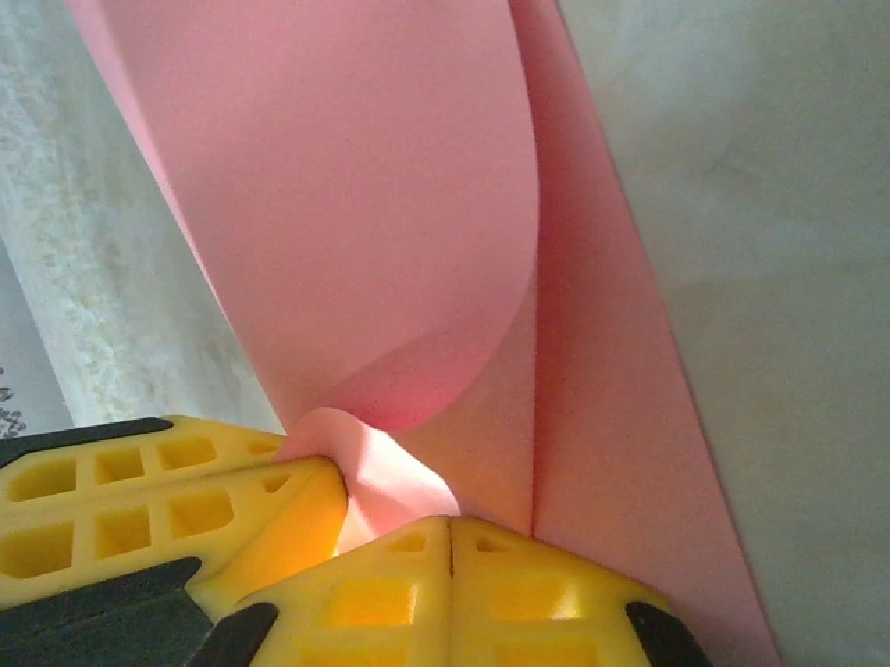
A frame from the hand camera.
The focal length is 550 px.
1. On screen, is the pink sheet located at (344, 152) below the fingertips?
No
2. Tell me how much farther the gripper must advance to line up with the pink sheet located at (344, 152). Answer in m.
0.017 m
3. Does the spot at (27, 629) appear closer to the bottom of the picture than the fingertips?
Yes
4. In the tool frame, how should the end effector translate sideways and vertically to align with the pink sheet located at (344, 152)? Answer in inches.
Left by 0.6 in, then up by 2.4 in
